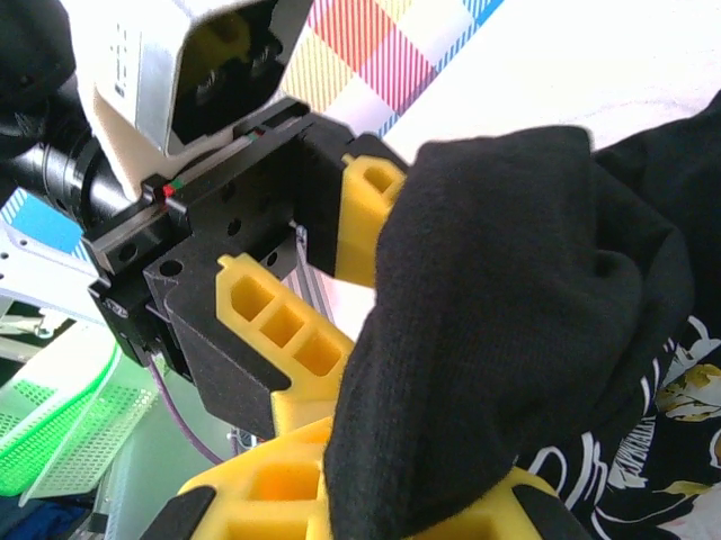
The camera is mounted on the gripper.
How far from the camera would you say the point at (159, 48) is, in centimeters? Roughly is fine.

9 centimeters

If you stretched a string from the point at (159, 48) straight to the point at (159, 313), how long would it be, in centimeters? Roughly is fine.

7 centimeters

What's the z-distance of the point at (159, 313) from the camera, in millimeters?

129 millimeters

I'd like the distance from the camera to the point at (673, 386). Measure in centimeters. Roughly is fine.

22 centimeters

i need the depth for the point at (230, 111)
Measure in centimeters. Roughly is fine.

13 centimeters

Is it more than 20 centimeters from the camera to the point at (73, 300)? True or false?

True

